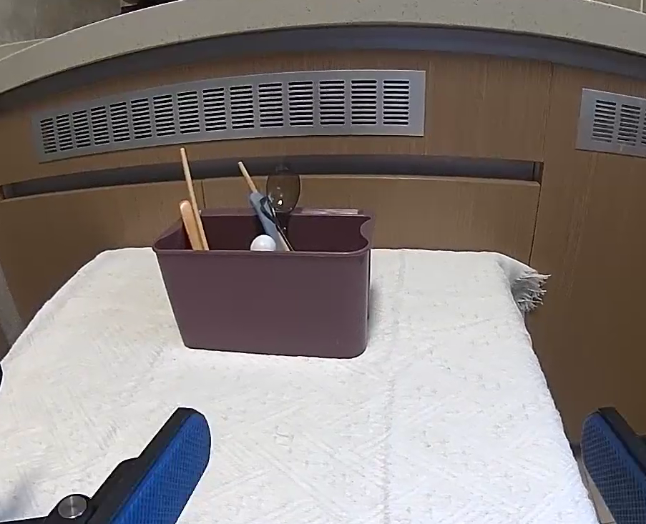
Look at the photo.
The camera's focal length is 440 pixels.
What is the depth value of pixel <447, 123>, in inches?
19.1 inches.

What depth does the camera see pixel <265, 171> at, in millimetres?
558 millimetres.

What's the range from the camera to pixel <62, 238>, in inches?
25.7 inches.

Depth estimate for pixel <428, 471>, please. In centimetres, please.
26.4 centimetres.

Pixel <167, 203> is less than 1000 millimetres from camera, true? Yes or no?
Yes.

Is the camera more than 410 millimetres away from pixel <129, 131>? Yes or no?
Yes.

